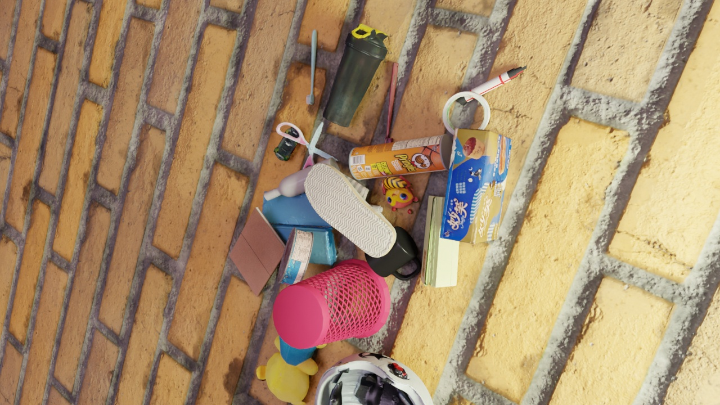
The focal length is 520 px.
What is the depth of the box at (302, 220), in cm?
126.1
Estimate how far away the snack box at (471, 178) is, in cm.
97.9
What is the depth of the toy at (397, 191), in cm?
111.1
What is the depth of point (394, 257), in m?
1.08
